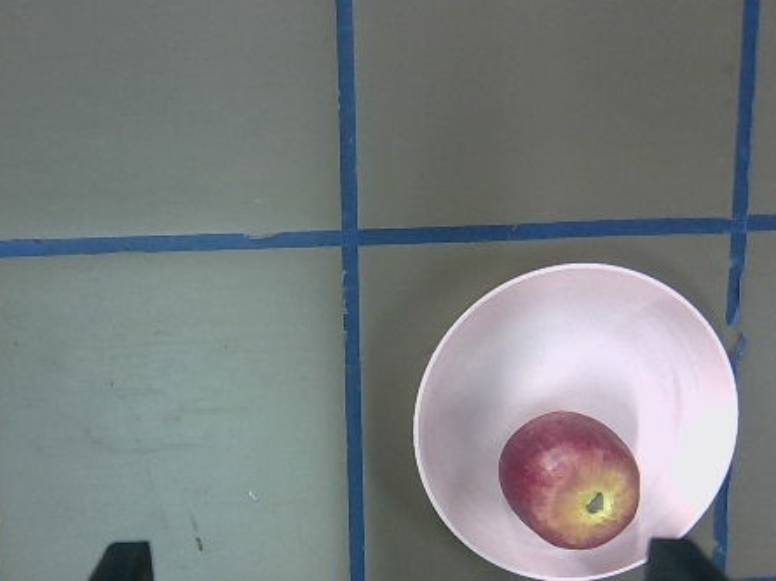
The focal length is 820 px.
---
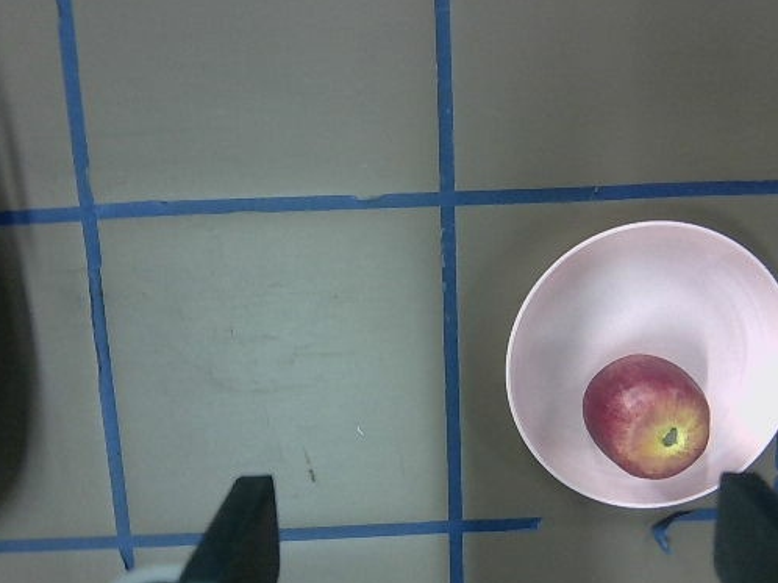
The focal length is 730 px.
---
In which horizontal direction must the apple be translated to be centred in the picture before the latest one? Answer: left
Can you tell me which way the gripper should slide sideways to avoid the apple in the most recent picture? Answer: left
